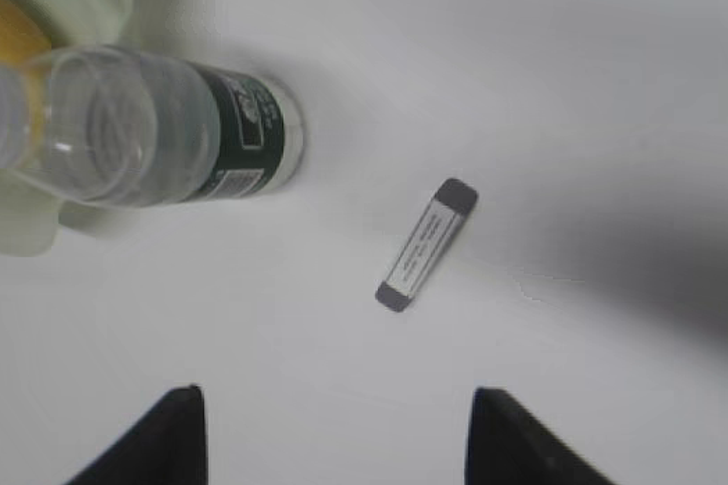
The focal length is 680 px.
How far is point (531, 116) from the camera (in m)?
0.284
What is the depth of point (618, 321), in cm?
28.0
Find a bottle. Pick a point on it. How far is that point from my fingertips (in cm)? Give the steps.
Where the fingertips would meet: at (334, 455), depth ≈ 12.0 cm
Bottle: at (106, 127), depth ≈ 21.9 cm
Forward = object depth - fingertip depth = 21.9 - 12.0 = 9.9 cm
Right of the fingertips ≈ -7.1 cm
Down from the fingertips ≈ -7.6 cm
Total distance = sqrt(forward^2 + right^2 + down^2) = sqrt(9.9^2 + (-7.1)^2 + (-7.6)^2) = 14.4 cm
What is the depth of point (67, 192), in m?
0.226
